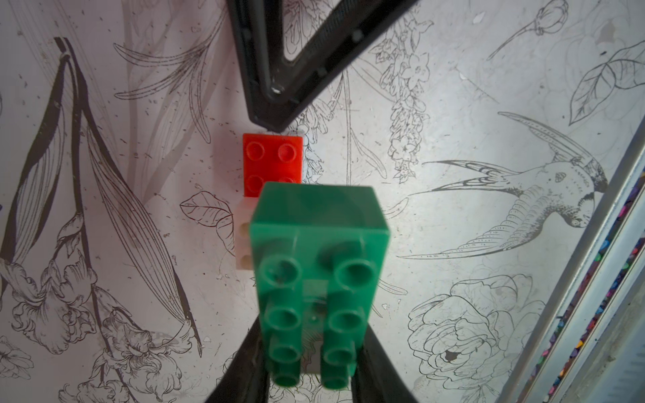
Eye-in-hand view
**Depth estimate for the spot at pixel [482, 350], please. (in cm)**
23.6 cm

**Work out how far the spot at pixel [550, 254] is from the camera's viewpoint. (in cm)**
20.4 cm

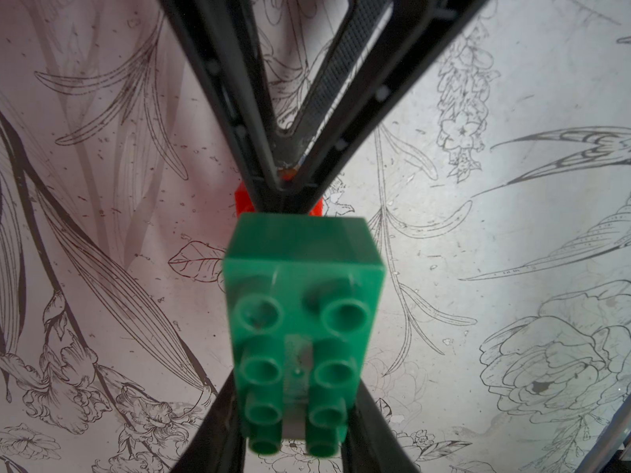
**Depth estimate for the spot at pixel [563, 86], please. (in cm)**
14.0 cm

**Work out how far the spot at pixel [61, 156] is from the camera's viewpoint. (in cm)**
13.7 cm

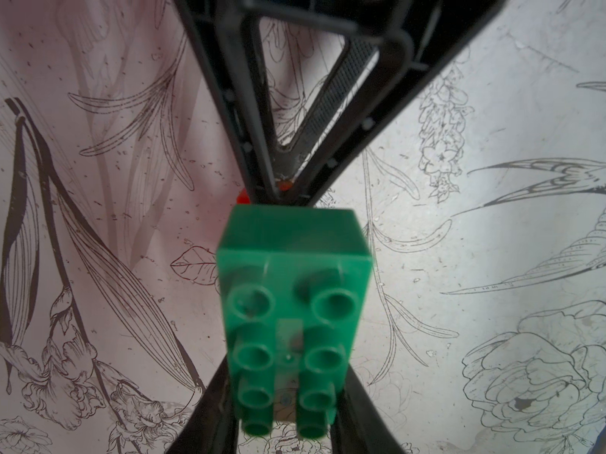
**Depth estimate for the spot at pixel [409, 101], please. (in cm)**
6.3 cm

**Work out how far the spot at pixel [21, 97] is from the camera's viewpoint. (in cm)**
13.7 cm

